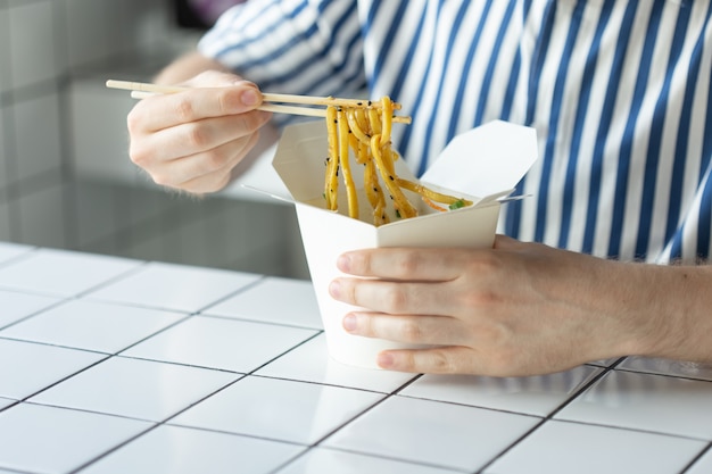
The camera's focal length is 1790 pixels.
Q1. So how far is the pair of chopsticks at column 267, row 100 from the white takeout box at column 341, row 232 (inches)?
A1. Best guess: 4.8 inches.

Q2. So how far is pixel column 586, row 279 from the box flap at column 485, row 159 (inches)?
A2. Best guess: 4.0 inches.

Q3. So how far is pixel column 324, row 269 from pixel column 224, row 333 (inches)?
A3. Best guess: 3.7 inches.

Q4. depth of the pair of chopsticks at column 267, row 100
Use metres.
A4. About 1.036 metres from the camera.

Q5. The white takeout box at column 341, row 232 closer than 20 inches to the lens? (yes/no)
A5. no

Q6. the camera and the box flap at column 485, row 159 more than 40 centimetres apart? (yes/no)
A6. yes

